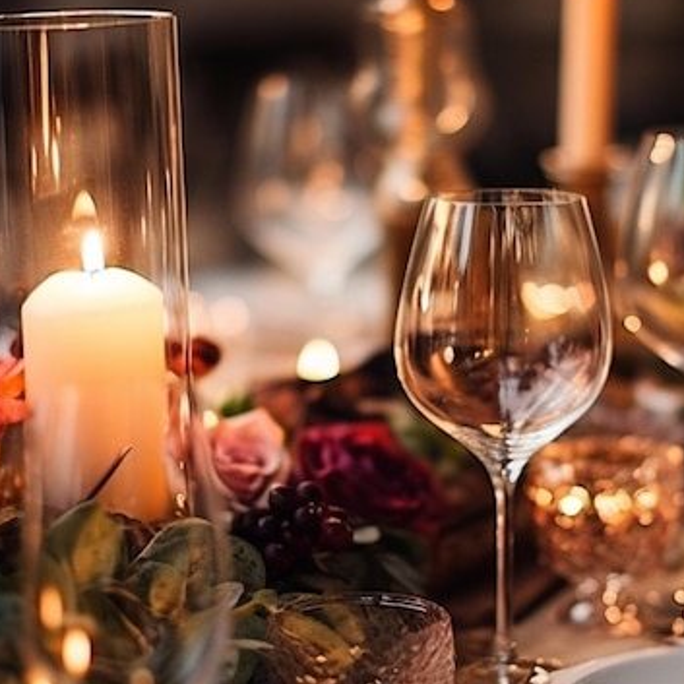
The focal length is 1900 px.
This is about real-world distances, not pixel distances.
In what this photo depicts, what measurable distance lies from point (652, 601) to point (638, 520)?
0.07 meters

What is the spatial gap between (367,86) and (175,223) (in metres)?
1.08

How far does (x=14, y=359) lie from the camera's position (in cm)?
120

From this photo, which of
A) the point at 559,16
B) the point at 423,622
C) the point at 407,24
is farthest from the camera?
the point at 559,16

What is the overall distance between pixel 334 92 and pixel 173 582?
1.62m

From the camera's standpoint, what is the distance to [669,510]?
144 centimetres

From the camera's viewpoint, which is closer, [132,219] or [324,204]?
[132,219]

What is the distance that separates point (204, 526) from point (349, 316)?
1472 mm

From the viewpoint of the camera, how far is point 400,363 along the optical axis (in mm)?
1177

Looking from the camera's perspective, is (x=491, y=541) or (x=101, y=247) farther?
(x=491, y=541)

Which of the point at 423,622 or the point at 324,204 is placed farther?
the point at 324,204

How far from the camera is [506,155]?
5789 millimetres

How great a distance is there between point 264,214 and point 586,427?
1.02 m

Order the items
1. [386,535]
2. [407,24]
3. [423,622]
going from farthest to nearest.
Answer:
1. [407,24]
2. [386,535]
3. [423,622]

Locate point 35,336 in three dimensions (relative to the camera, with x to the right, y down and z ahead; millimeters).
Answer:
(-187, -3, 1178)

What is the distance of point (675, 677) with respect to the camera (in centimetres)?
116

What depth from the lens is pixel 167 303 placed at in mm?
1217

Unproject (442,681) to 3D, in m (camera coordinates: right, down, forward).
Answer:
(0.06, 0.19, 1.07)

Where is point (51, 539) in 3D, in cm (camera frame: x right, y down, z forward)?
(-14, 9, 91)

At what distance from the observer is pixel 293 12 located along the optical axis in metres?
6.60

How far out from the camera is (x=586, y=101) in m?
1.82

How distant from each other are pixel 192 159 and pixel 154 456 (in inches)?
189

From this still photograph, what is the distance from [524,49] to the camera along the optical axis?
21.1 feet
